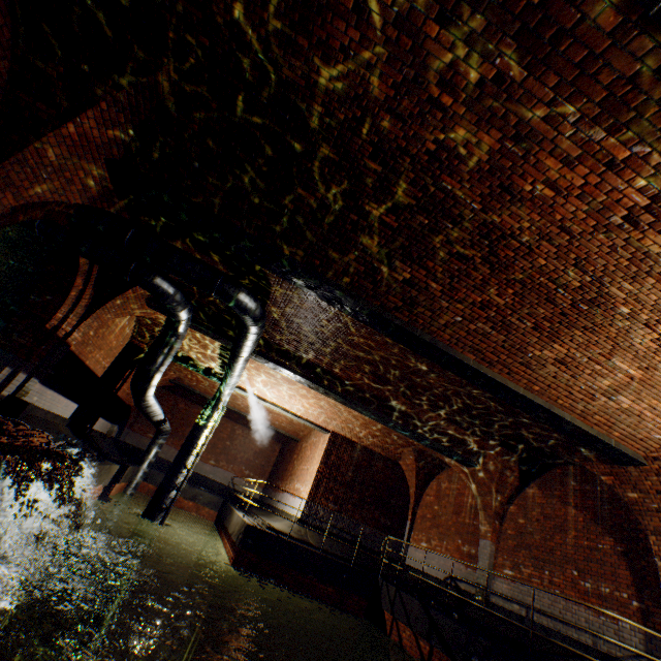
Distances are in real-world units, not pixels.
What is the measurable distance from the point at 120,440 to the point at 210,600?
489 inches

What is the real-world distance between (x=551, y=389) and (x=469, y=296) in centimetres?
288

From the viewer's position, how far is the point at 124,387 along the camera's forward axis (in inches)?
610

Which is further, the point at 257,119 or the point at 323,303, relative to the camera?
the point at 323,303

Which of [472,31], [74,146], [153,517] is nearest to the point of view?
[472,31]

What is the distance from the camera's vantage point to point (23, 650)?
8.84 m

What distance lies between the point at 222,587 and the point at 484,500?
8.89 metres

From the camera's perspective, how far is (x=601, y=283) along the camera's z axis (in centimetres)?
451

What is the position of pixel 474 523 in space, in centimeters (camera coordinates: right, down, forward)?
(516, 690, 1184)

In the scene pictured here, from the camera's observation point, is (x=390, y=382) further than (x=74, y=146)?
Yes

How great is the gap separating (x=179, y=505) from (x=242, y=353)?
45.5 ft

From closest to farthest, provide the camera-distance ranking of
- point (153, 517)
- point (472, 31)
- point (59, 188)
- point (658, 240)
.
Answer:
point (472, 31), point (658, 240), point (59, 188), point (153, 517)

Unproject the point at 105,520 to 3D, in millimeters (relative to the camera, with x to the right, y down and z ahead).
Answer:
(-10036, 8467, 14766)

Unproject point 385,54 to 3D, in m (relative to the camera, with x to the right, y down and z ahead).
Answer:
(0.54, -2.69, 3.22)

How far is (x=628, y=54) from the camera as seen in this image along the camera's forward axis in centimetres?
251

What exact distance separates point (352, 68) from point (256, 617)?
43.7 ft

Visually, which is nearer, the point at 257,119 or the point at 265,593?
the point at 257,119

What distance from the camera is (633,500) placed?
7.55 m

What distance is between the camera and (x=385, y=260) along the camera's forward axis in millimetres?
5418

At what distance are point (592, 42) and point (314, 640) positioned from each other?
47.0ft

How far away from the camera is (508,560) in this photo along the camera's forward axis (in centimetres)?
1008

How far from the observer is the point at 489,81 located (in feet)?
10.0

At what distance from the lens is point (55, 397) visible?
992 centimetres
